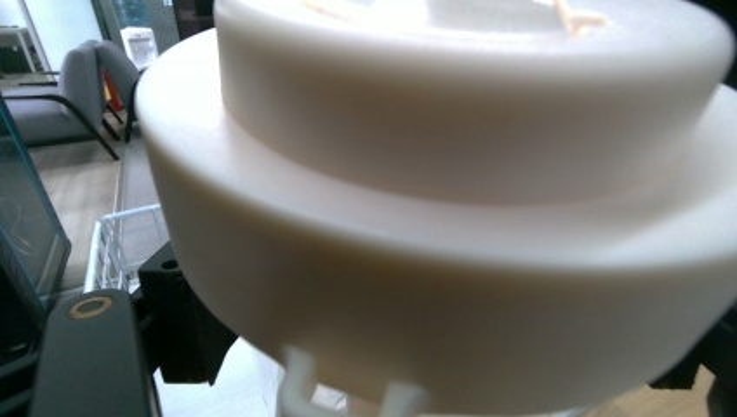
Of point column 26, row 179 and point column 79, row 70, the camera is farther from point column 79, row 70.
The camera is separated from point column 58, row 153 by 9.3 ft.
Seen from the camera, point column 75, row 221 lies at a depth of 6.5 ft.
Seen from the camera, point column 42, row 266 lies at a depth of 4.8 ft.
